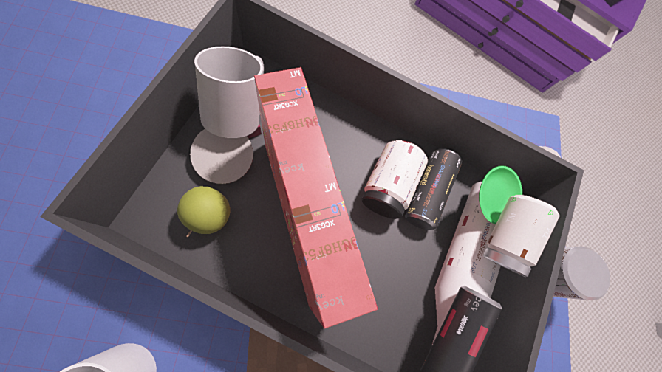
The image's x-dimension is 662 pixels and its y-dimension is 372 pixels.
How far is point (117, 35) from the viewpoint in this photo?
55.6 centimetres

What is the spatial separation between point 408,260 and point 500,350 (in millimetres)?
171

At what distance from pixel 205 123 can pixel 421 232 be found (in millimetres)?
386

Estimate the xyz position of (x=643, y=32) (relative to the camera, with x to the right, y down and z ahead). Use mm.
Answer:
(1875, -919, 1885)

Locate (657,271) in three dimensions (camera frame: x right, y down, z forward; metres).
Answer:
(1.530, 0.403, 1.472)

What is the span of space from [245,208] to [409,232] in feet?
0.900

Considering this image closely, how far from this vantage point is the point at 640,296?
4.680 ft

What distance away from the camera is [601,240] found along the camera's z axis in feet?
4.834

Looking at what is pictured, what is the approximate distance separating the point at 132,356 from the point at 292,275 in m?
0.225

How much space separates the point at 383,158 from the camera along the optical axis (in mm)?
500

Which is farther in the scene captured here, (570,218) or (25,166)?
(25,166)

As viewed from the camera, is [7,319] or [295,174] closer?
[295,174]

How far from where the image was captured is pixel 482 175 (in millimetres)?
580

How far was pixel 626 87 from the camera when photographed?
1.750 meters

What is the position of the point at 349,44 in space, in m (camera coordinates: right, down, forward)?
(0.090, -0.705, 1.567)

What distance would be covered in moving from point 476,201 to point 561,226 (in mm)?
116

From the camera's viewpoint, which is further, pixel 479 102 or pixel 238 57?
pixel 479 102

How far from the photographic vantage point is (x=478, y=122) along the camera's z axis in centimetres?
47.4

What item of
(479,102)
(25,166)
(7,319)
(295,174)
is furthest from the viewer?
(479,102)

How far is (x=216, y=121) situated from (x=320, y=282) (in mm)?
276

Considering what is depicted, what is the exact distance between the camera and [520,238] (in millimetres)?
403

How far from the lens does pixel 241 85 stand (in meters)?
0.404

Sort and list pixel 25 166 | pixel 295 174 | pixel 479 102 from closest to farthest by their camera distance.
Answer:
pixel 295 174
pixel 25 166
pixel 479 102
